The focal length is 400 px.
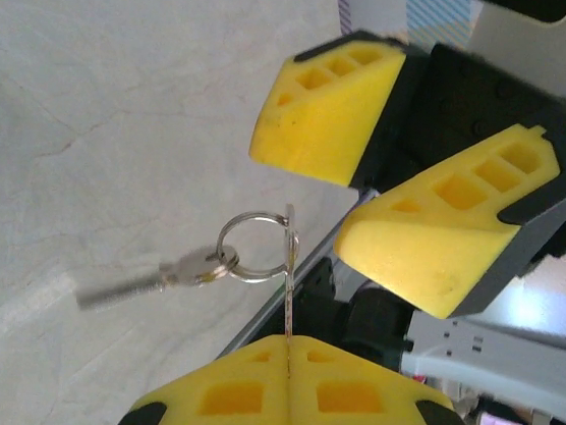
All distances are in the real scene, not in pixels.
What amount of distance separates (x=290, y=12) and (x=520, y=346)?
428 mm

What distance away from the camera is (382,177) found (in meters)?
0.18

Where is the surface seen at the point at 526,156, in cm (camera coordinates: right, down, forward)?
(6.6, -1.5, 10.7)

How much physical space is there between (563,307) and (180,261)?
0.61 metres

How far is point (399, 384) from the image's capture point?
0.07 metres

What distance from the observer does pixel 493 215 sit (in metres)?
0.09

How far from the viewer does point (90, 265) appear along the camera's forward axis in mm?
274

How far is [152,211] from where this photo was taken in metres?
0.31

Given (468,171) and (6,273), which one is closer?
(468,171)

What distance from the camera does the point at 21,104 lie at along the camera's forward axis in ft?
0.75

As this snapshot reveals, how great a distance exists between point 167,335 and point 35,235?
0.14 metres

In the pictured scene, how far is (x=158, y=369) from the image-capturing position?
334 mm

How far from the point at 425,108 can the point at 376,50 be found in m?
0.03

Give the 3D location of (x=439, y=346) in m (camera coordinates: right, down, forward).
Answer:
(0.155, 0.132, 0.394)

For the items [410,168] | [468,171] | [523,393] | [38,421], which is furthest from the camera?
[523,393]

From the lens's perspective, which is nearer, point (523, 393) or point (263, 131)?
point (263, 131)

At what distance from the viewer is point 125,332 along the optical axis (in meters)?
0.30
